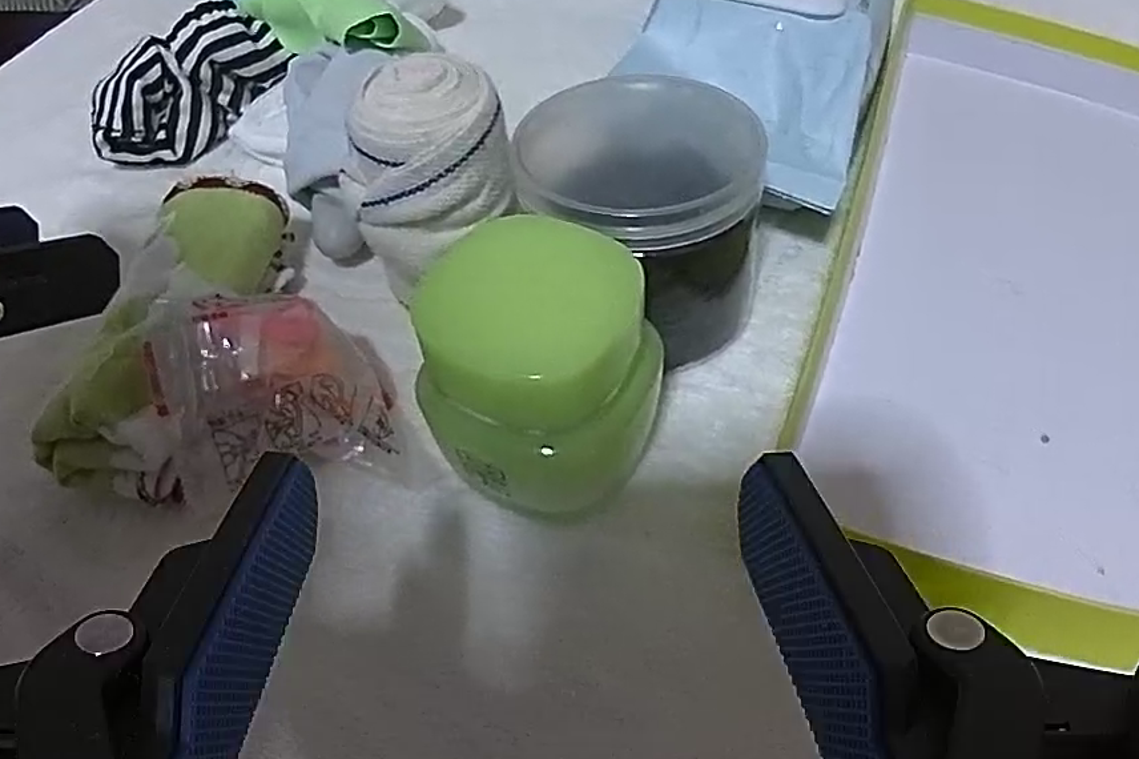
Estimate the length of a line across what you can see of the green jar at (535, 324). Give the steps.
Real size ≈ 7.0 cm
Edges: (527, 216), (551, 514)
Apparent size = sqrt((551 - 527)^2 + (514 - 216)^2) = 299 px
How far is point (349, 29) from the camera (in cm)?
28.2
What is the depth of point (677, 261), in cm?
19.9
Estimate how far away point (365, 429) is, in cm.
20.6
